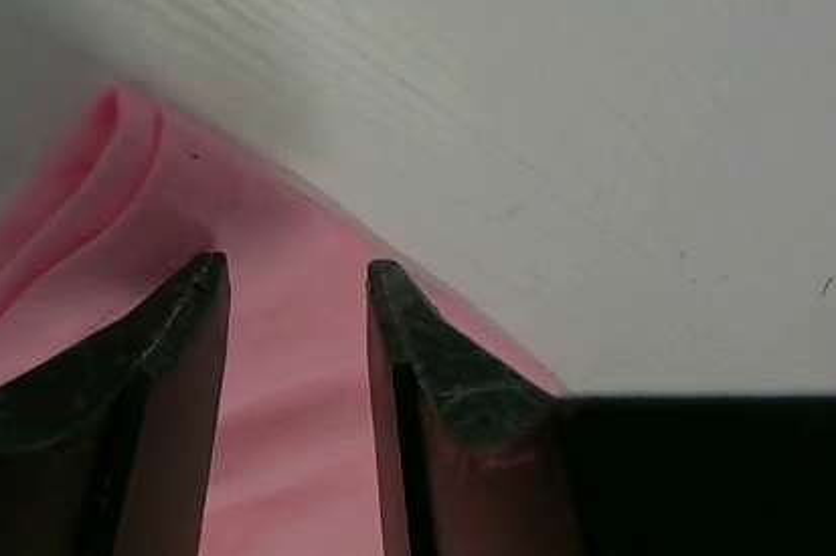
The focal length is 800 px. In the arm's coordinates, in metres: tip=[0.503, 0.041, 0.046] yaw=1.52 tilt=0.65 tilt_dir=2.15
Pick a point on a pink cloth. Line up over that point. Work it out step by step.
Pink cloth: pixel (140, 193)
Spot straight below the gripper: (244, 221)
Offset right in the image: about -0.021 m
Offset up in the image: about 0.014 m
Image right, in the arm's axes = (cos(yaw), sin(yaw)) = (cos(1.52), sin(1.52)) = (0.051, 0.999)
Image up, in the arm's axes = (-sin(yaw), cos(yaw)) = (-0.999, 0.051)
Move = offset right * image right + offset up * image up = -0.021 * (0.051, 0.999) + 0.014 * (-0.999, 0.051) = (-0.015, -0.020) m
Goal = tip + move = (0.503, 0.041) + (-0.015, -0.020) = (0.488, 0.021) m
Length of the move = sqrt((-0.015)^2 + (-0.020)^2) = 0.025 m
Lined up before the move (within 0.02 m)? 0.025 >= 0.02, so no
